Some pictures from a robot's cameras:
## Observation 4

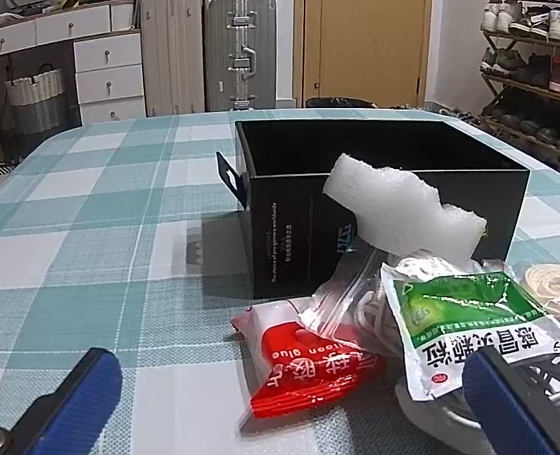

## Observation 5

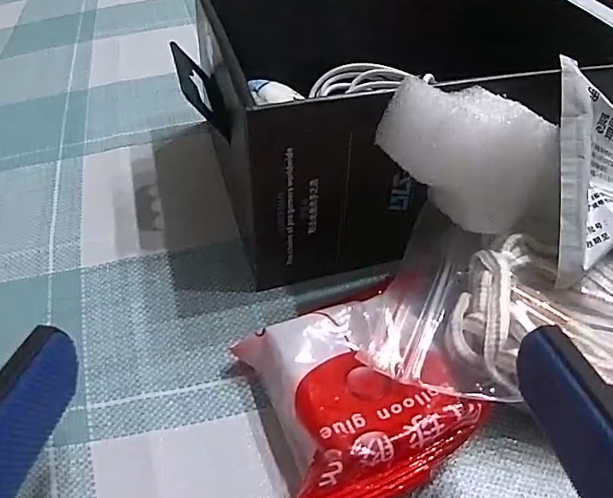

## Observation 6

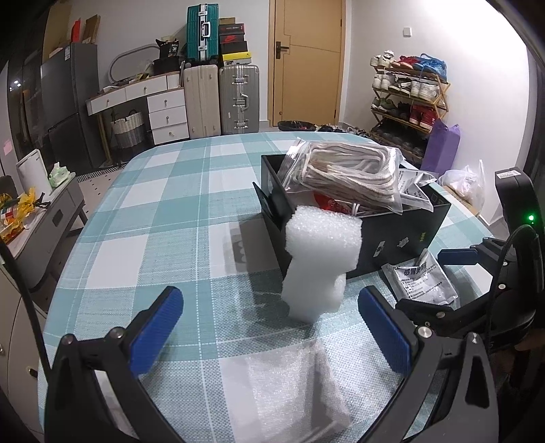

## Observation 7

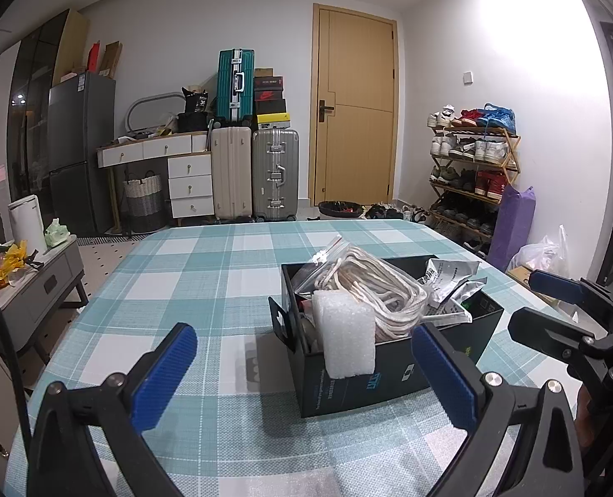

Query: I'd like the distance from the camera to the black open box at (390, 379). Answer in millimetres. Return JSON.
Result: {"value_mm": 162}
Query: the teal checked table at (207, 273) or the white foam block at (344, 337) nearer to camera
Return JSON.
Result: {"value": "white foam block"}
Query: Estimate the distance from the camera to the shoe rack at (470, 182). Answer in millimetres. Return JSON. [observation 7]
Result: {"value_mm": 1380}
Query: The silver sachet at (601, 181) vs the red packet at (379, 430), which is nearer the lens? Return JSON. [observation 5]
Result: {"value": "red packet"}
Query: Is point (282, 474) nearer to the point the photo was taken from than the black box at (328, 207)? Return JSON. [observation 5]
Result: {"value": true}
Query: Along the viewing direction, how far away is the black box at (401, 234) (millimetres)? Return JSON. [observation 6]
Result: {"value_mm": 157}
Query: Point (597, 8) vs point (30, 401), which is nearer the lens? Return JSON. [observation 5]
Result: {"value": "point (30, 401)"}
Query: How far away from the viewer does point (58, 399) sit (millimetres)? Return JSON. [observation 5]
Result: {"value_mm": 102}
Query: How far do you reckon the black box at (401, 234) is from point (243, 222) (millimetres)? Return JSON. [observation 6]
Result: {"value_mm": 169}
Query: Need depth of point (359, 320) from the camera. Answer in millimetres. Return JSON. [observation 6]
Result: {"value_mm": 148}
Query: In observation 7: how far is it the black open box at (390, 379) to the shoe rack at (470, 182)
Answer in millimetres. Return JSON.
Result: {"value_mm": 1662}
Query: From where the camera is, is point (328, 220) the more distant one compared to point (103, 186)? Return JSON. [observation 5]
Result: {"value": false}
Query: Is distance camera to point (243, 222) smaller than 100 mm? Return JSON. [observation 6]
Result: {"value": false}
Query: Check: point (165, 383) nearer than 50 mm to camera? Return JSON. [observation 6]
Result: {"value": false}
